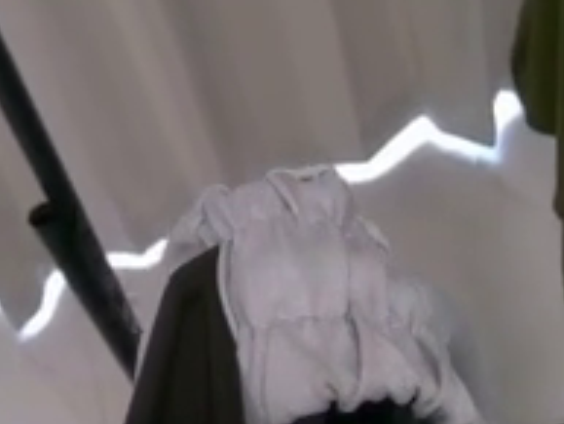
Question: quick check: the surface at (495, 191) or the surface at (545, 402) closer to cam? Answer in JSON.
Answer: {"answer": "surface at (545, 402)"}

Question: Depth estimate for the surface at (223, 147), please. (in m) No need to be exact. Answer in JSON.
Answer: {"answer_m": 1.5}

Question: Say the depth of the surface at (127, 217). (in m) No need to be exact. Answer in JSON.
Answer: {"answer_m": 1.6}

Question: How far off is the surface at (214, 147) from whoever took this picture? (in m) No need to be exact. Answer in JSON.
Answer: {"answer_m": 1.5}

Question: distance camera the surface at (509, 273)
(in m) No need to be exact. Answer in JSON.
Answer: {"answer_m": 1.5}

Question: I want to know how far the surface at (545, 402) is from the surface at (214, 147). (in m) No need to be exact. Answer in JSON.
Answer: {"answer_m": 0.6}

Question: Could you estimate how far the surface at (124, 7) is from the camera? (in m) No need to be exact. Answer in JSON.
Answer: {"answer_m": 1.3}

